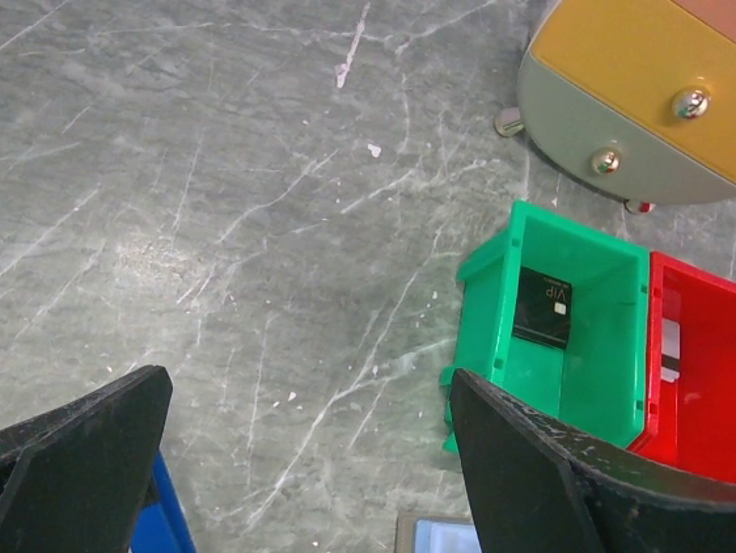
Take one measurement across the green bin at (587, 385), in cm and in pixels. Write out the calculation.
Physical size ≈ 13.5 cm
Opposite edges: (466, 287), (645, 350)
Size in the image = √((645 − 466)² + (350 − 287)²) = 190 px
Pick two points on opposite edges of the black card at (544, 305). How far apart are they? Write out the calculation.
Physical size ≈ 6.1 cm
Opposite edges: (540, 343), (548, 275)
Size in the image = √((548 − 540)² + (343 − 275)²) = 68 px
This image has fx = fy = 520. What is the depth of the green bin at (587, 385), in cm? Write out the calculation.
Depth = focal length × physical size / size in the image = 520 × 13.5 / 190 = 36.9 cm
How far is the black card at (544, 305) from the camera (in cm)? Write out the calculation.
Depth = focal length × physical size / size in the image = 520 × 6.1 / 68 = 46.6 cm
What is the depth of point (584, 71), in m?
0.377
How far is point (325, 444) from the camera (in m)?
0.370
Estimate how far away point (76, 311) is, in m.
0.349
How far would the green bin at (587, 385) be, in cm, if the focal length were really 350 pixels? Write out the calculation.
Depth = focal length × physical size / size in the image = 350 × 13.5 / 190 = 24.9 cm
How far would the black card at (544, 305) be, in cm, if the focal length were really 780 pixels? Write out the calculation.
Depth = focal length × physical size / size in the image = 780 × 6.1 / 68 = 70.0 cm
